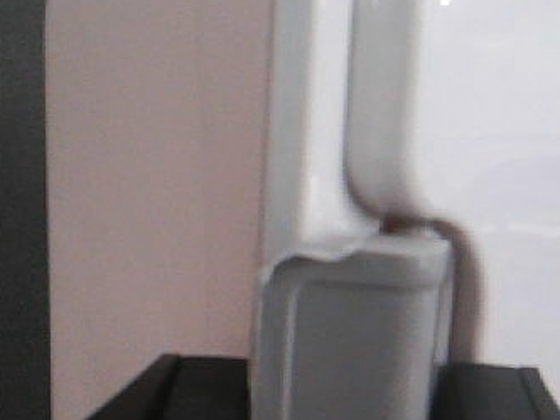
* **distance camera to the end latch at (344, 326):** 9cm
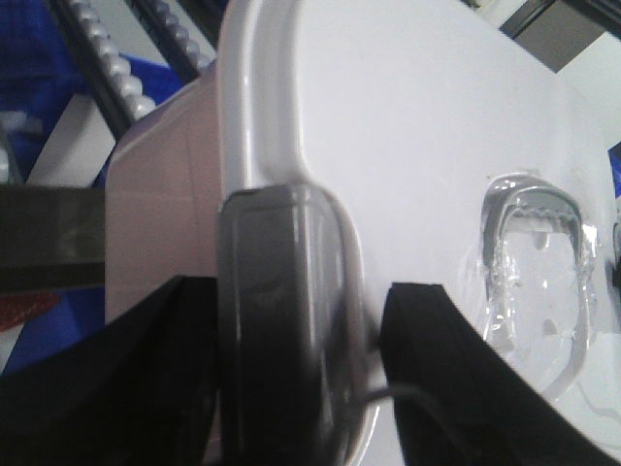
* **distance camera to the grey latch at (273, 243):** 9cm
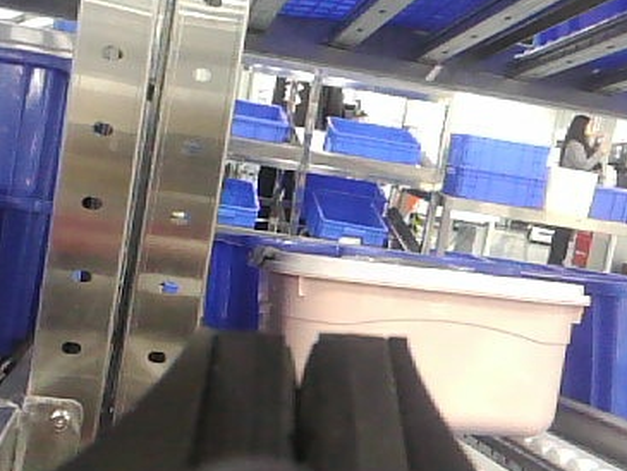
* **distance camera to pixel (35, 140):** 87cm
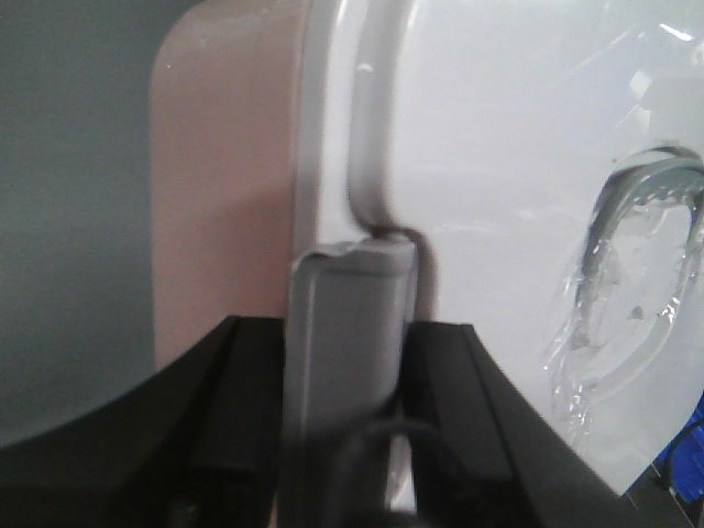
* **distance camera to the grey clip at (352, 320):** 9cm
